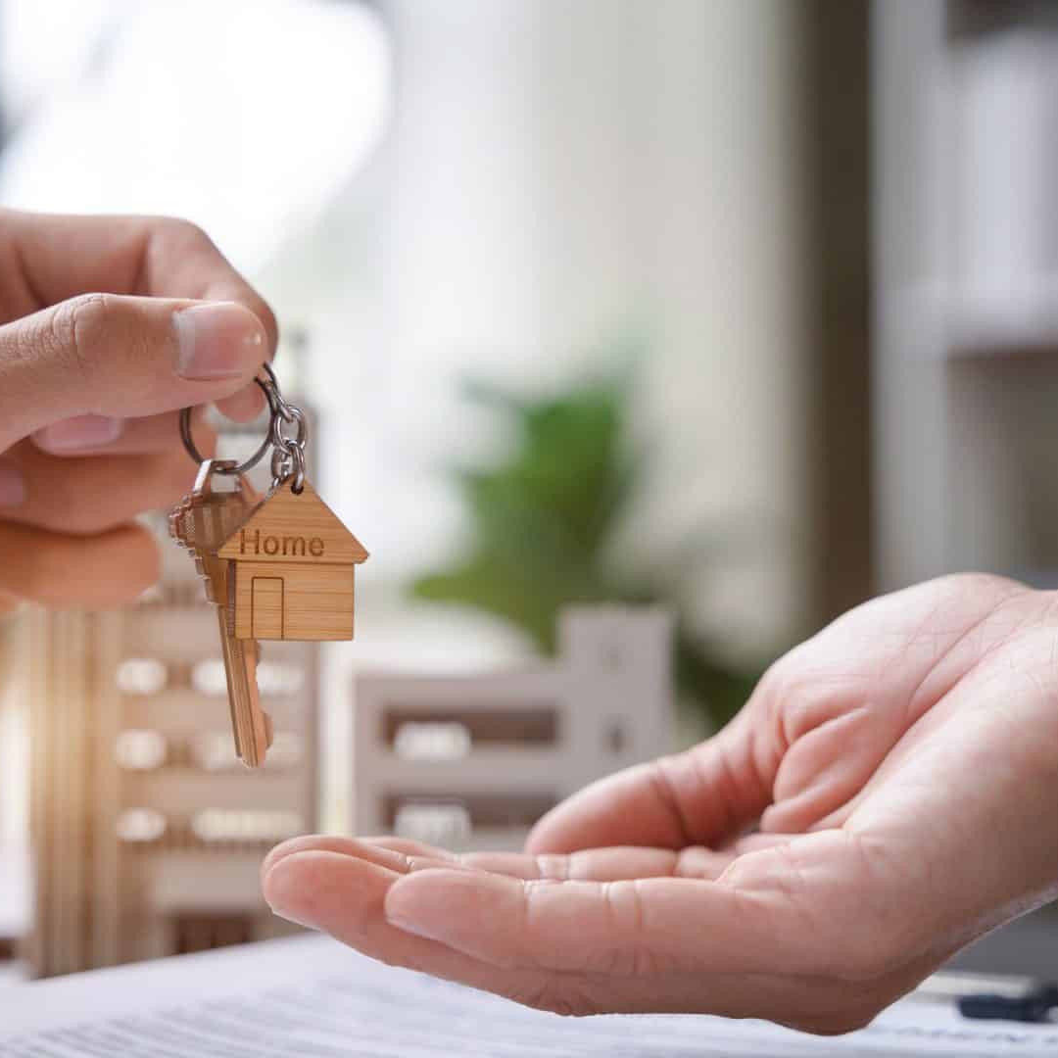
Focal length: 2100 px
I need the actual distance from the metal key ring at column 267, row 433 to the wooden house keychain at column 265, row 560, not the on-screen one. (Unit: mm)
61
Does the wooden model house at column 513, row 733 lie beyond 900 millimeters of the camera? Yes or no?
No.
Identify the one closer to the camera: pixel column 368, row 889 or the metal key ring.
pixel column 368, row 889
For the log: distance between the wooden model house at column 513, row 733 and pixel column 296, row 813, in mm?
65
